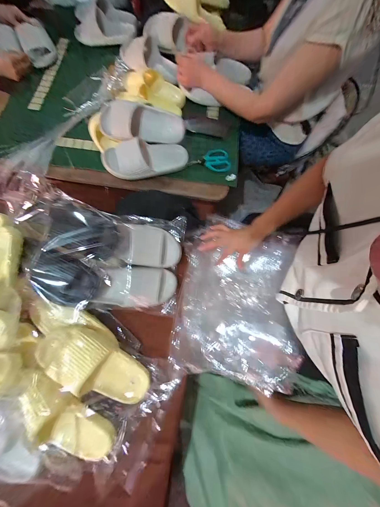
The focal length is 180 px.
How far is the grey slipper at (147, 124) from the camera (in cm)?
55.4
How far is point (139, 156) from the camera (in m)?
0.518
